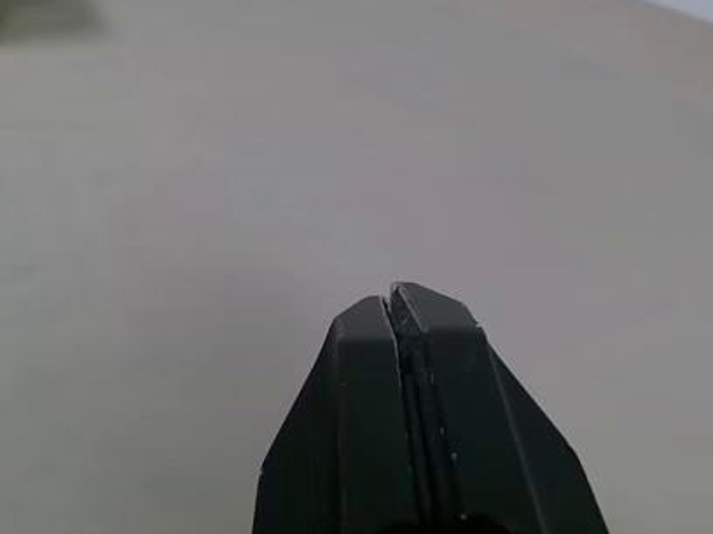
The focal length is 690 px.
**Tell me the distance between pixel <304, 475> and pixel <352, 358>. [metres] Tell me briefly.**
Looks like 0.014 m.

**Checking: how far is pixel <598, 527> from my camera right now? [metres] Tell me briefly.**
The camera is 0.062 m from pixel <598, 527>.

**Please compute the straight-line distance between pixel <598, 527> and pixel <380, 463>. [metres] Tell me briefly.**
~0.020 m

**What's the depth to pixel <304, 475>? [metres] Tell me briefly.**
Pixel <304, 475> sits about 0.063 m away.

